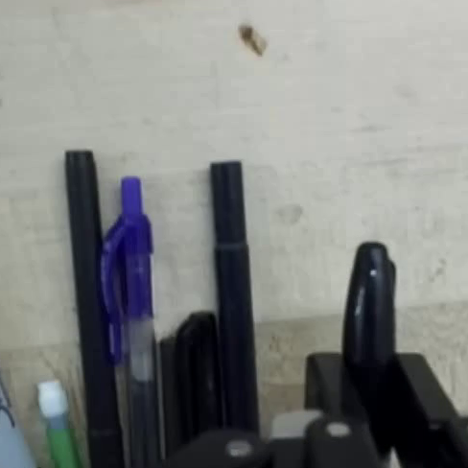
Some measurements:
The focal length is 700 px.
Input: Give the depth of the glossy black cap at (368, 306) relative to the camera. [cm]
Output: 15.5 cm.
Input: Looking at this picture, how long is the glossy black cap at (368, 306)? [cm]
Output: 3.3 cm.
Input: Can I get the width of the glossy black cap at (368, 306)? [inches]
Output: 0.4 in.
